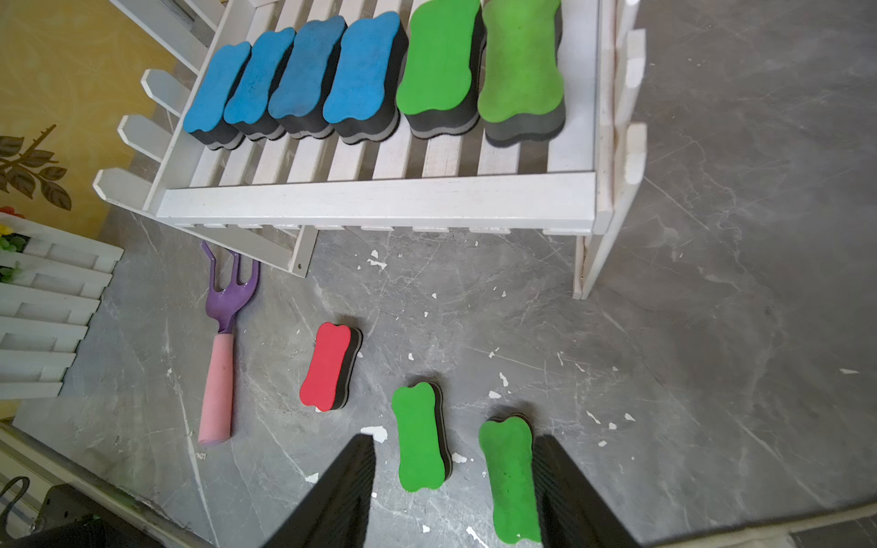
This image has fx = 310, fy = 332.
Which has the lower depth value, the pink handle at column 214, row 432 or the green eraser at column 425, row 461?
a. the green eraser b. the pink handle
a
Which has the lower depth value, the red eraser at column 324, row 387 or the purple garden fork at column 226, row 301?
a. the purple garden fork b. the red eraser
b
Tell me the width of the red eraser at column 324, row 387 in the real world.
a. 0.8 inches b. 0.4 inches c. 1.5 inches
c
For the green eraser at column 425, row 461, is its width over 3.6 inches?
a. Yes b. No
b
Measure the straight-line distance from the purple garden fork at column 226, row 301 to the pink handle at column 214, row 432.
a. 7.7 inches b. 5.2 inches
b
